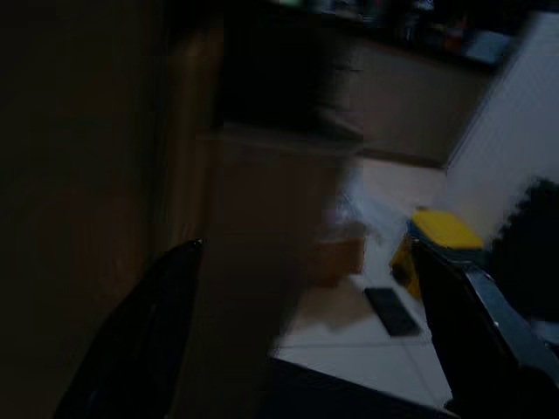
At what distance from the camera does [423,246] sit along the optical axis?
0.11 metres

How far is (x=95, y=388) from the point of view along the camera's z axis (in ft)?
0.20

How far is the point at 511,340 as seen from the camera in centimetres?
6.9

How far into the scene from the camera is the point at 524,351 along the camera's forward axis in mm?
67

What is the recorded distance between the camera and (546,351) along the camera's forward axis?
68 mm

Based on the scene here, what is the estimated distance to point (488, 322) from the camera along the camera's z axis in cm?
7.3
